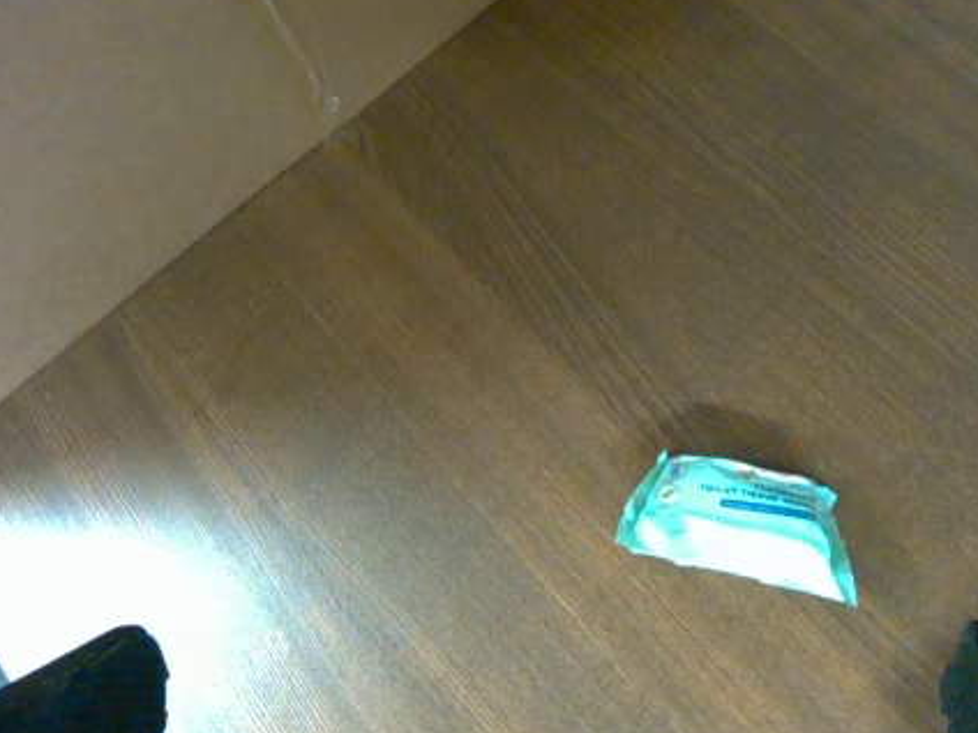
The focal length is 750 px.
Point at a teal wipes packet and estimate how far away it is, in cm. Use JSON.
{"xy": [732, 517], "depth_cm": 38.8}
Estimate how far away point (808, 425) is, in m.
0.448
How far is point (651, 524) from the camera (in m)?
0.391
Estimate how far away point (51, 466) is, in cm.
48.9
